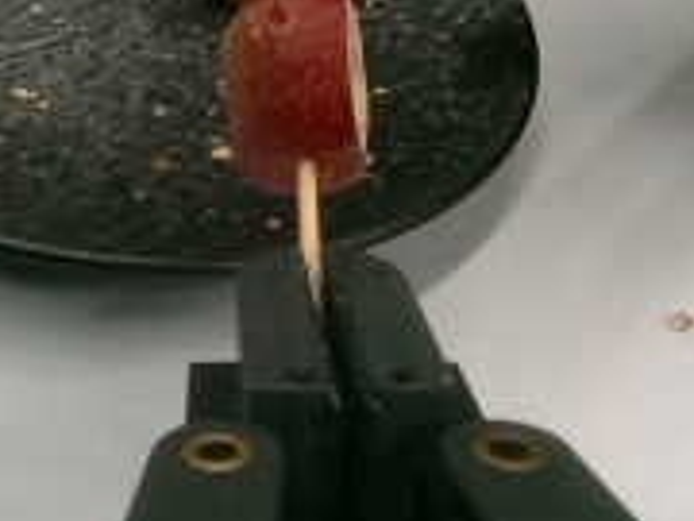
camera depth of the spot at pixel (302,152) - 97 millimeters
depth to the spot at pixel (668,407) - 194 millimeters
the spot at pixel (86,71) or the spot at pixel (680,98) in front - the spot at pixel (86,71)
the spot at pixel (129,106) depth from viewpoint - 209 millimeters
